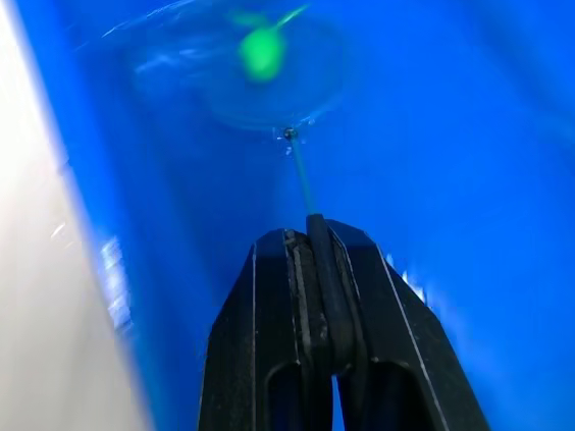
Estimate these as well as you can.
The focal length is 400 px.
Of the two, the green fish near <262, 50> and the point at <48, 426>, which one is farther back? The green fish near <262, 50>
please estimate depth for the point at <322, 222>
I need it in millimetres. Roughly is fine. ~84 mm
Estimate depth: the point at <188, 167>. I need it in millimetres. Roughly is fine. ~157 mm
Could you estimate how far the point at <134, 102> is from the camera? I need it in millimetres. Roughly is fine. ~160 mm
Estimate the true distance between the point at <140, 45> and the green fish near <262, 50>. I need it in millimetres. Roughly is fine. ~51 mm
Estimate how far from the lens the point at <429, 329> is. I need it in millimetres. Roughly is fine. ~60 mm
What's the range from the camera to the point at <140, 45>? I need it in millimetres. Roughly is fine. ~164 mm
